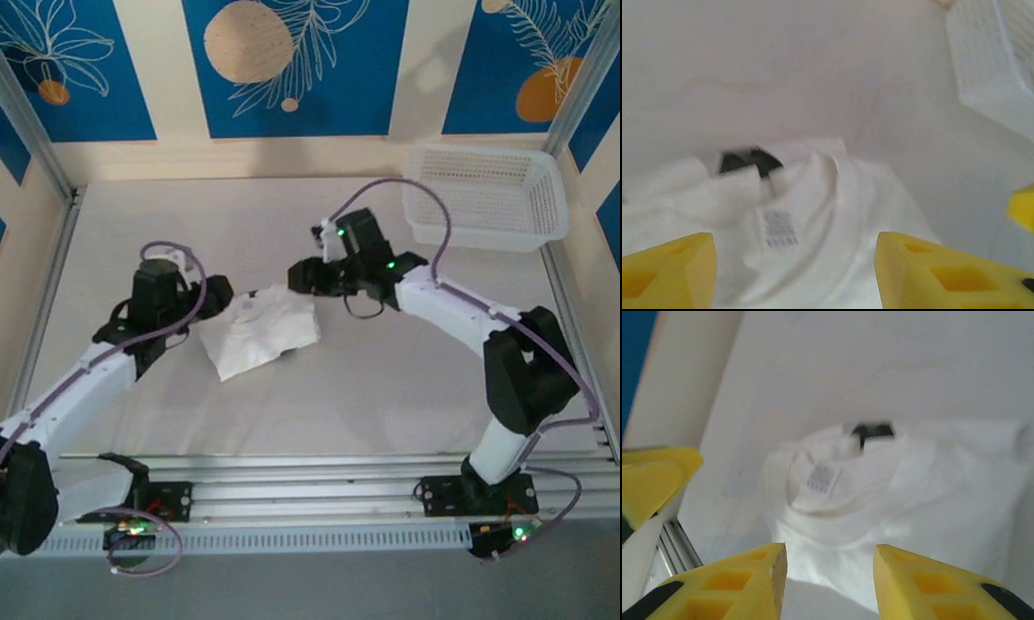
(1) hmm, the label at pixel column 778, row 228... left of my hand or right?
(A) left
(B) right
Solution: A
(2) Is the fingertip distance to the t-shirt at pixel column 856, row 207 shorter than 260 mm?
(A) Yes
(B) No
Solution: A
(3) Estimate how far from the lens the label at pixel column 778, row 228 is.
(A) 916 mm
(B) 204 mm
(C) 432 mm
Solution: B
